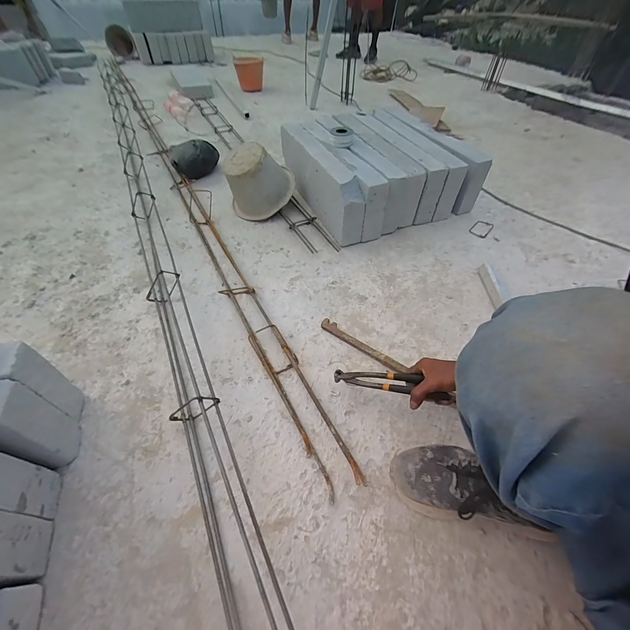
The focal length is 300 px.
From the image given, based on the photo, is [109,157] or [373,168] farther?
[109,157]

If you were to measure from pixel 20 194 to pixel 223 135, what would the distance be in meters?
0.927

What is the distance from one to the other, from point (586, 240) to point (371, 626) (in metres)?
1.243

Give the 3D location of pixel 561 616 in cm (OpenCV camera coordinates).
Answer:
(35.8, 44.0, 43.8)

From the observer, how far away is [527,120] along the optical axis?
1.759m

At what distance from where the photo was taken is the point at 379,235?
102.4 cm

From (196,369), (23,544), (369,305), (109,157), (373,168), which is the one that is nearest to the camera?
(23,544)

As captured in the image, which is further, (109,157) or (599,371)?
(109,157)

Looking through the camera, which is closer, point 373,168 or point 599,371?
point 599,371

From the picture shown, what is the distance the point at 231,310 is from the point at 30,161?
4.293ft

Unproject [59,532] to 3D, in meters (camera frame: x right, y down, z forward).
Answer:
(-0.423, 0.361, 0.499)

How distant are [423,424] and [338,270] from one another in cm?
51.0

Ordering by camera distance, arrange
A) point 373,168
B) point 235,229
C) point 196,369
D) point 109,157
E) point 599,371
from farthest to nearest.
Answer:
point 109,157 > point 235,229 > point 373,168 > point 196,369 > point 599,371

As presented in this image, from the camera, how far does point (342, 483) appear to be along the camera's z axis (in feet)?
1.829

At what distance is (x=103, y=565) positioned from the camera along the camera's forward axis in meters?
0.472

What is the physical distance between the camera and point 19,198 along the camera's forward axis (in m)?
1.151

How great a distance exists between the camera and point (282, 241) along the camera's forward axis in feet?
3.332

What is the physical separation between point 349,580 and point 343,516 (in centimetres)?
8.4

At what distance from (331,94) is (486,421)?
2293 millimetres

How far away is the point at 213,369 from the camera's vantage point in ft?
2.309

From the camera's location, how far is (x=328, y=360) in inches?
28.54

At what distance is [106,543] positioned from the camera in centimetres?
49.1

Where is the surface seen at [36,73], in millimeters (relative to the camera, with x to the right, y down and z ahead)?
(-1722, -1494, 1858)
